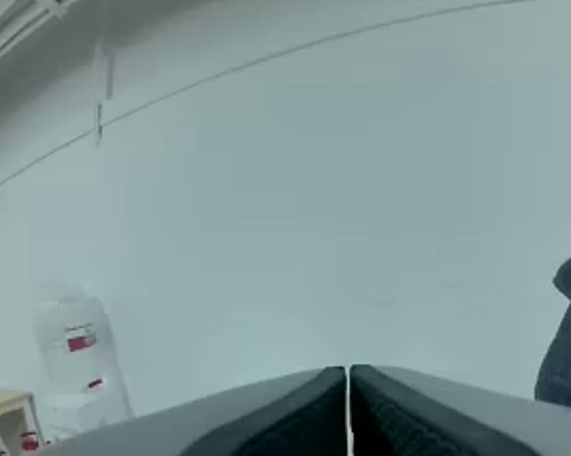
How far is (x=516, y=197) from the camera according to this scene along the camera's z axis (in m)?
0.944

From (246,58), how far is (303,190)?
678 mm

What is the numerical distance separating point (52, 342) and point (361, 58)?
1.772 meters

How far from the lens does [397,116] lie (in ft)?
3.631

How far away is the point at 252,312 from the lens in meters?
1.235

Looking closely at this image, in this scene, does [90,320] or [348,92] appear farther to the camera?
[90,320]

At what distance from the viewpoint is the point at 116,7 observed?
1693 millimetres

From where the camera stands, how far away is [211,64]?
1398 mm

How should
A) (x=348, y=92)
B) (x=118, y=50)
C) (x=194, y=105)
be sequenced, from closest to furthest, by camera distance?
(x=348, y=92)
(x=194, y=105)
(x=118, y=50)

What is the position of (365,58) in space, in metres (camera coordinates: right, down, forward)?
(0.306, -0.685, 1.165)

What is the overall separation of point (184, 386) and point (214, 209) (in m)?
0.769

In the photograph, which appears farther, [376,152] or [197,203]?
[197,203]

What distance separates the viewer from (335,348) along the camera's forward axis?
1.122m

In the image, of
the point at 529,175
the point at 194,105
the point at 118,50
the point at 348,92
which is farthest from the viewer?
the point at 118,50

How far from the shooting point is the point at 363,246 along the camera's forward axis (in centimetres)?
111.3

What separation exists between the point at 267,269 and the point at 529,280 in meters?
0.957

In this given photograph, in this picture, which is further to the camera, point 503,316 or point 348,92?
point 348,92

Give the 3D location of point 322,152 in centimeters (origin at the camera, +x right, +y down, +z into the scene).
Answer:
(13.8, -28.8, 119.1)

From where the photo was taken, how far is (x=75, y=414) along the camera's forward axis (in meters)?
1.154

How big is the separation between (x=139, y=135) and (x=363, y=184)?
1.099 metres

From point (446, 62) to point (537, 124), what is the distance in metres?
0.429

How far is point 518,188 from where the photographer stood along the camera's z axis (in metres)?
0.943

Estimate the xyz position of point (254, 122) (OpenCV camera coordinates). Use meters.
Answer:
(-0.134, -0.434, 1.296)
